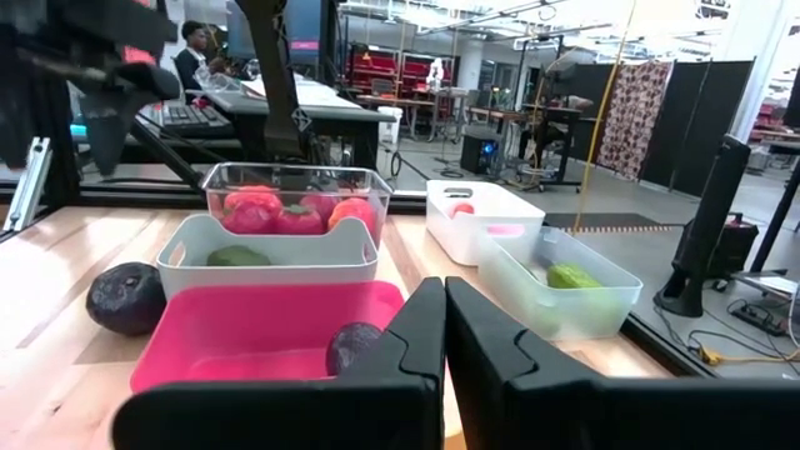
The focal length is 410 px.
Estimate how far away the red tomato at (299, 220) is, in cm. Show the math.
Real size ≈ 6.0 cm
Edges: (276, 220), (321, 220)
Size in the image = 321 - 276 = 45 px
Distance = focal length * real size / size in the image = 410 * 6.0 / 45 = 54.7 cm
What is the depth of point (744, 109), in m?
3.431
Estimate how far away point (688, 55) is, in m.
4.022
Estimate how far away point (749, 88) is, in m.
3.405
